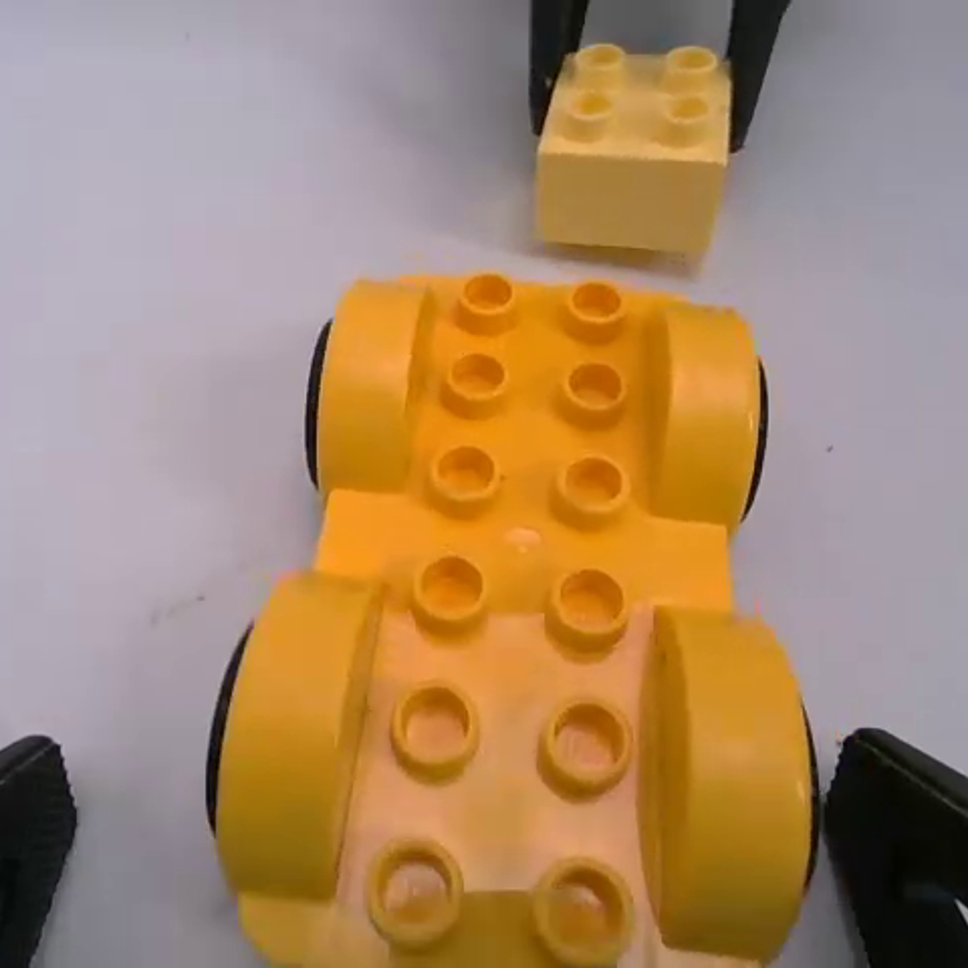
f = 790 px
Operator: Is the rounded arches at pixel (731,777) found on the right side of the jaws from the camera's view? Answer in JSON.
Robot: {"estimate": true}
